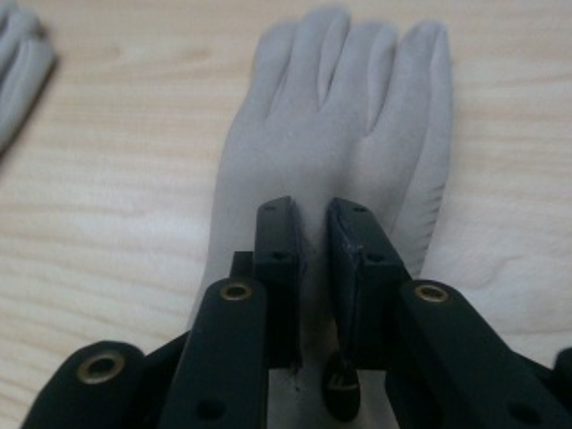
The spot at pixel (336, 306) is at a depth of 8.7 cm.
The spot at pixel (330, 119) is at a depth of 13.8 cm.
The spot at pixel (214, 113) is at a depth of 17.5 cm.
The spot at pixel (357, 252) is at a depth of 7.8 cm.
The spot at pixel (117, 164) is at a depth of 16.6 cm.
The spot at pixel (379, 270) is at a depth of 7.4 cm.
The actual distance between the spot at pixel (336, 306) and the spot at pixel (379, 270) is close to 1.8 cm.
